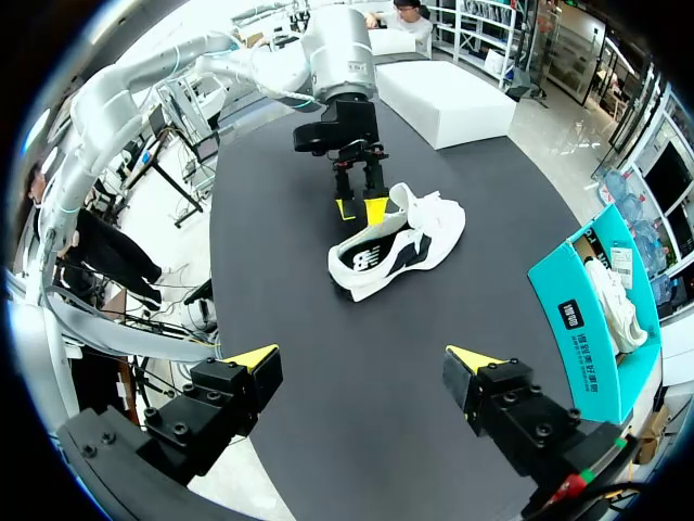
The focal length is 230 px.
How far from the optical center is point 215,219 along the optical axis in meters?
0.56

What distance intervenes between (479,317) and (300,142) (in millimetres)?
416

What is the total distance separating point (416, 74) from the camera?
0.51 metres

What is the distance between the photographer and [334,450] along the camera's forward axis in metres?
0.33

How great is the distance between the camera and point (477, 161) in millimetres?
525

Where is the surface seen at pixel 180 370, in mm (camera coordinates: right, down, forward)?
(-905, 513, 768)

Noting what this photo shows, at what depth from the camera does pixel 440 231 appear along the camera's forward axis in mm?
396

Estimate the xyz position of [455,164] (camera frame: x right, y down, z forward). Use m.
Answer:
(0.246, -0.272, 0.526)

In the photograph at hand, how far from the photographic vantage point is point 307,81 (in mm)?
279

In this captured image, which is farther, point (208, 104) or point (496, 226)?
point (208, 104)

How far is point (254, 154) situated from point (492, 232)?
0.76 meters

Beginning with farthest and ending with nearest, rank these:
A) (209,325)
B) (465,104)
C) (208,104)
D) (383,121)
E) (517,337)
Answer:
(208,104)
(209,325)
(383,121)
(465,104)
(517,337)

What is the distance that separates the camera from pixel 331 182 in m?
0.54

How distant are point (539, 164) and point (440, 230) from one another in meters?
2.08

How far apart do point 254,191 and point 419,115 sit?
0.52m

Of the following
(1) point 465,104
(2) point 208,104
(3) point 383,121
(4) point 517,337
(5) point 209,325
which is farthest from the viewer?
(2) point 208,104

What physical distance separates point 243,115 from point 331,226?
100.7cm

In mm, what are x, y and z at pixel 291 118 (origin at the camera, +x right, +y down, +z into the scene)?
(-276, -567, 708)

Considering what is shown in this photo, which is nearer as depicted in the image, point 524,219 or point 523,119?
point 524,219

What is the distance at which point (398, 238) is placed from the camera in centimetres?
34.5

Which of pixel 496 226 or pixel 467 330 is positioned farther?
pixel 496 226

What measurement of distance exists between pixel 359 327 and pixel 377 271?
0.12 m

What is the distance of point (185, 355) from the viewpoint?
664 mm
